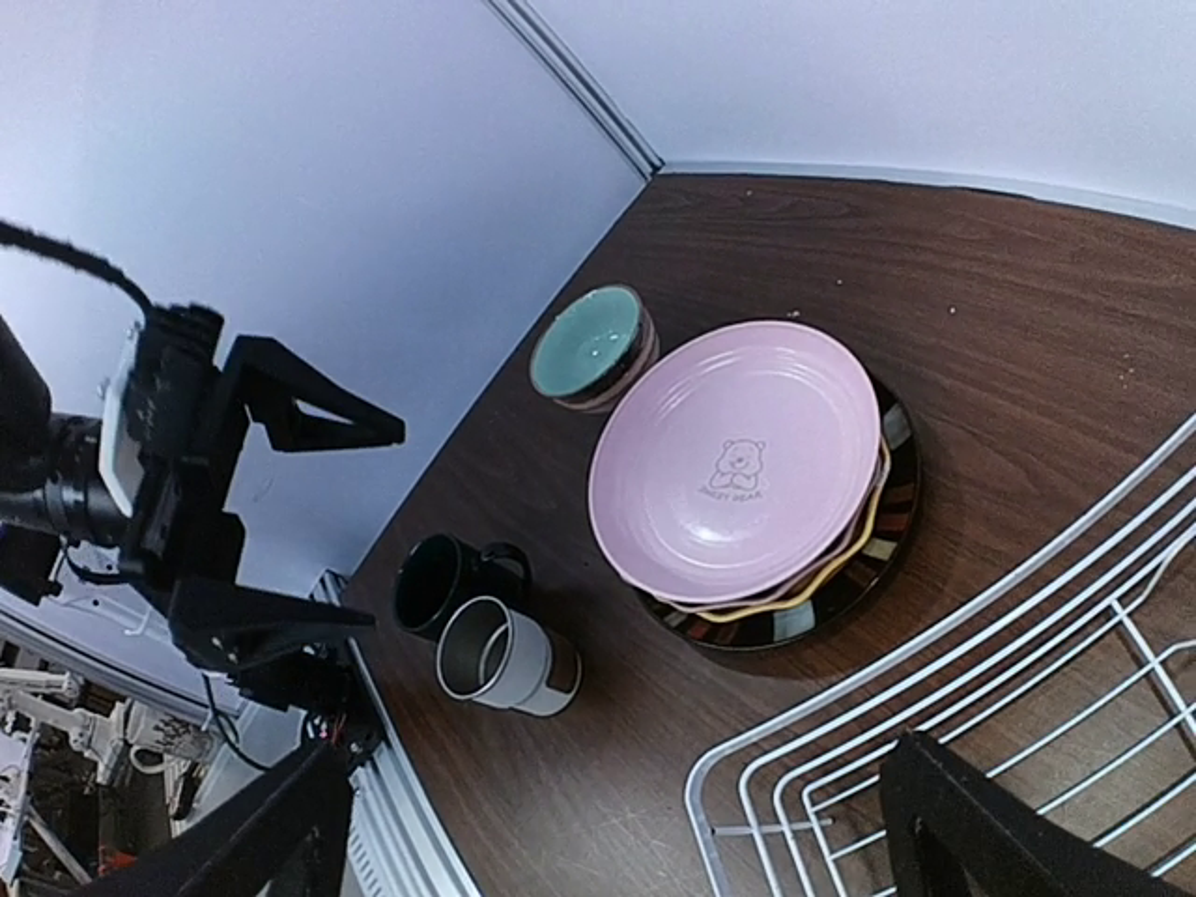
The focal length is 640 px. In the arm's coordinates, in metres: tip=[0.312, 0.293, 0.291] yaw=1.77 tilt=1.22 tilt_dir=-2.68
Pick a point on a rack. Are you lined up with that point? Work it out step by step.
Rack: at (1056, 681)
Where the gripper would land if lowered straight down: (927, 830)
Error right in the picture ~ 0.086 m
Error up in the picture ~ 0.056 m
Picture right, in the arm's axes = (cos(yaw), sin(yaw)) = (cos(1.77), sin(1.77)) = (-0.198, 0.980)
Picture up, in the arm's axes = (-sin(yaw), cos(yaw)) = (-0.980, -0.198)
Move = error right * picture right + error up * picture up = 0.086 * (-0.198, 0.980) + 0.056 * (-0.980, -0.198) = (-0.072, 0.073) m
New position = tip + move = (0.312, 0.293) + (-0.072, 0.073) = (0.240, 0.366) m
Distance to move = sqrt((-0.072)**2 + 0.073**2) = 0.103 m
Lined up (within 0.02 m)? 0.103 >= 0.02, so no
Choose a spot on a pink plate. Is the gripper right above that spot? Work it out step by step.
Pink plate: at (733, 466)
Where the gripper would land if lowered straight down: (927, 830)
Error right in the picture ~ -0.057 m
Error up in the picture ~ 0.237 m
Picture right, in the arm's axes = (cos(yaw), sin(yaw)) = (cos(1.77), sin(1.77)) = (-0.198, 0.980)
Picture up, in the arm's axes = (-sin(yaw), cos(yaw)) = (-0.980, -0.198)
Move = error right * picture right + error up * picture up = -0.057 * (-0.198, 0.980) + 0.237 * (-0.980, -0.198) = (-0.221, -0.103) m
New position = tip + move = (0.312, 0.293) + (-0.221, -0.103) = (0.091, 0.190) m
Distance to move = sqrt((-0.221)**2 + (-0.103)**2) = 0.244 m
Lined up (within 0.02 m)? 0.244 >= 0.02, so no
